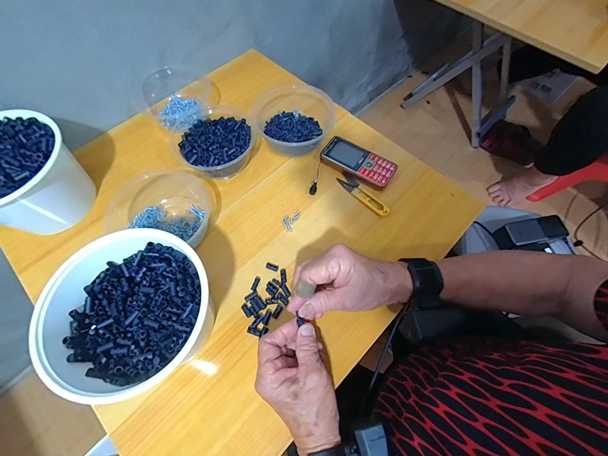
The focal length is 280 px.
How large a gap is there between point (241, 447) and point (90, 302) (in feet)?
0.795

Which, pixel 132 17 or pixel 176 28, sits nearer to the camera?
pixel 132 17

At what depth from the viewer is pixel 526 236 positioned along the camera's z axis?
2.015 feet

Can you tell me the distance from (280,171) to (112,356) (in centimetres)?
34.6

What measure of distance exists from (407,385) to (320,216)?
0.263 m

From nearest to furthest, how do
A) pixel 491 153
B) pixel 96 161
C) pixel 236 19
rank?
1. pixel 96 161
2. pixel 236 19
3. pixel 491 153

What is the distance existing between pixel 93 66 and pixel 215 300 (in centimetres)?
42.8

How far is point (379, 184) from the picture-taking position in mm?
471

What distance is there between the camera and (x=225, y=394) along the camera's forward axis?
0.349 metres

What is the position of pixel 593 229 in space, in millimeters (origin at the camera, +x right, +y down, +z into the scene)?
(1020, 5, 993)

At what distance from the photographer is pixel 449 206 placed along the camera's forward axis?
1.549ft

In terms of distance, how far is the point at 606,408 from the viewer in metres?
0.196

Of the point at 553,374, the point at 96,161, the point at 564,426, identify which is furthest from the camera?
the point at 96,161

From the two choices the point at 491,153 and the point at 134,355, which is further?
the point at 491,153

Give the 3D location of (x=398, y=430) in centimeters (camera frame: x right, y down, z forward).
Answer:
(10.4, 22.4, 31.0)

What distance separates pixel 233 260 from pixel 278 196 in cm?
13.1

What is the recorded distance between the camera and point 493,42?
35.53 inches

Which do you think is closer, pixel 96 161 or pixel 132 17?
pixel 132 17

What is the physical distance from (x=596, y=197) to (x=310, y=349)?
1.266 metres

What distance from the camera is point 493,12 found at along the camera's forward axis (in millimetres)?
840

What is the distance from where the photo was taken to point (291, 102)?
0.569 metres

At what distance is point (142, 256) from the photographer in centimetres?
34.3

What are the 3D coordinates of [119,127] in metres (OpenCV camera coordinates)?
(-0.358, -0.195, 0.546)
